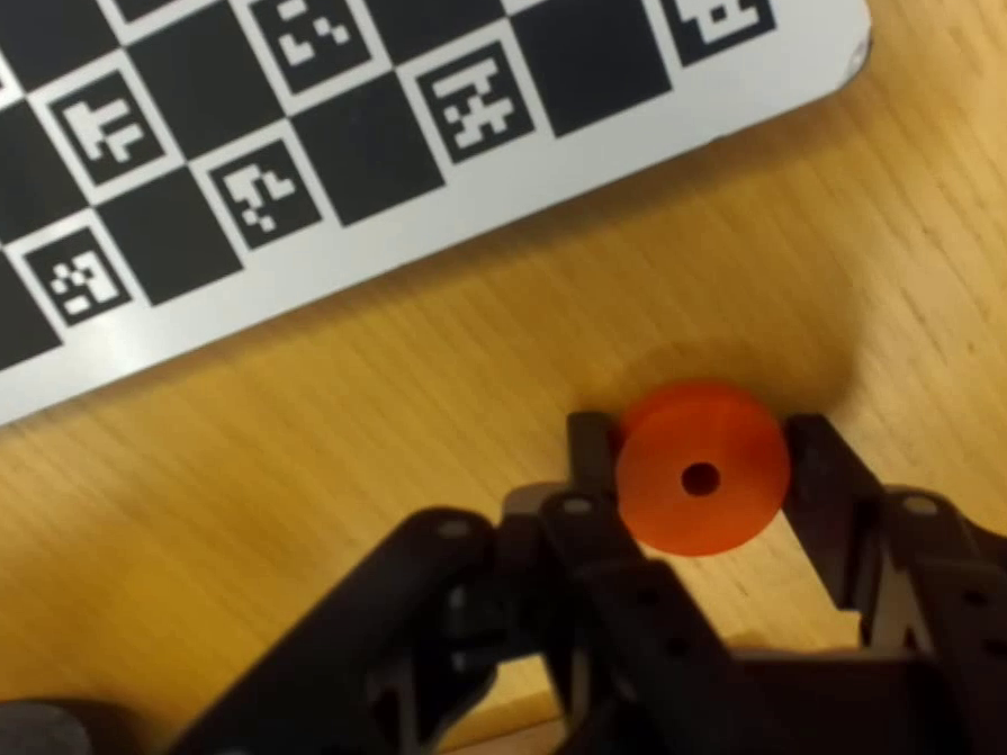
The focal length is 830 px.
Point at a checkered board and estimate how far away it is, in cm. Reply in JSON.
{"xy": [164, 134], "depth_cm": 13.9}
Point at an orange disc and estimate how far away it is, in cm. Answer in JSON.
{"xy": [704, 464], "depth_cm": 16.4}
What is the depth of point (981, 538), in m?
0.127
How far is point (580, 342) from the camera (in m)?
0.165
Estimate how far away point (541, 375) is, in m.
0.167
